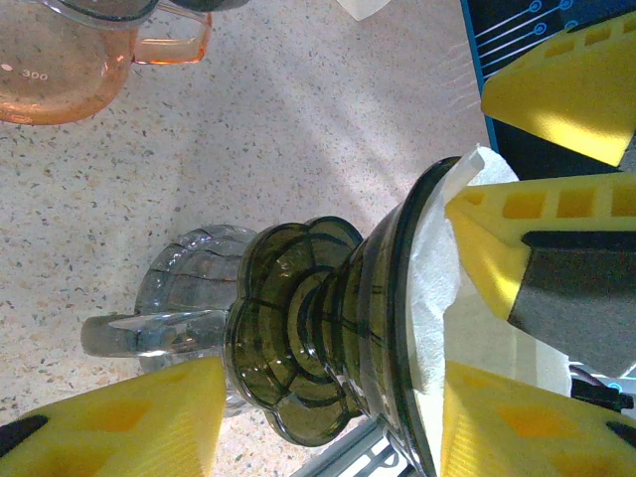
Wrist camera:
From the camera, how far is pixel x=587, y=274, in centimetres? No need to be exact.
Approximately 9 cm
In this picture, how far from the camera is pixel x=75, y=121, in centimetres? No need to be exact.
Approximately 19 cm
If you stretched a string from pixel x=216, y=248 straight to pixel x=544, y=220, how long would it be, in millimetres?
Approximately 144 mm
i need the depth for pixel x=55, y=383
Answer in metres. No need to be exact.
Approximately 0.18 m
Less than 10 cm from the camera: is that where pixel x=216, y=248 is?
No
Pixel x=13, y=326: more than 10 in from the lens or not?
No
